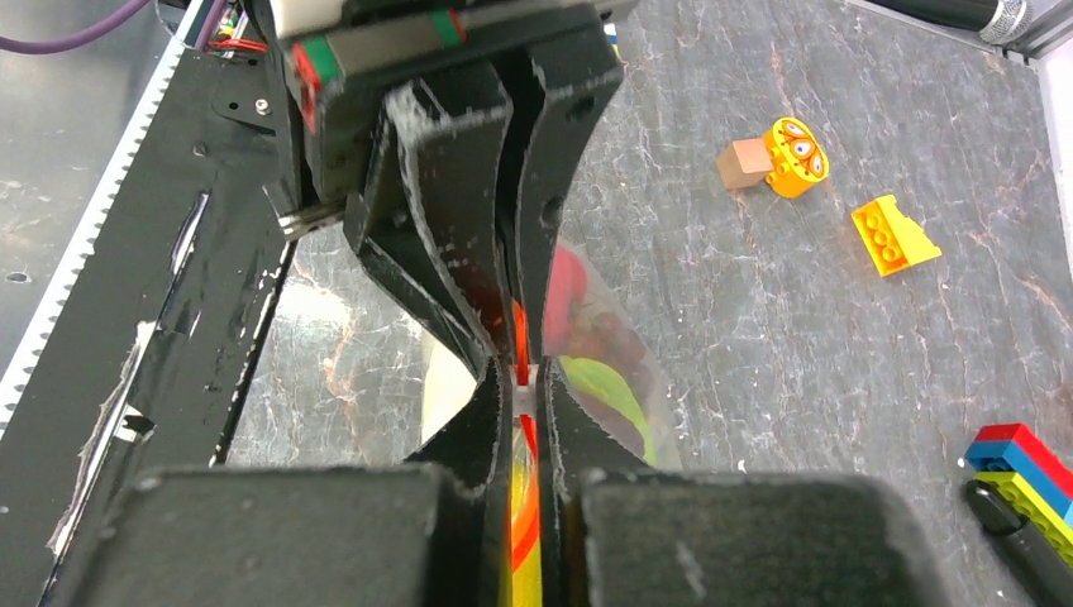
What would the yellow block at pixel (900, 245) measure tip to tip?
0.063 m
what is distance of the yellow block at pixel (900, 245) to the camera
0.468 m
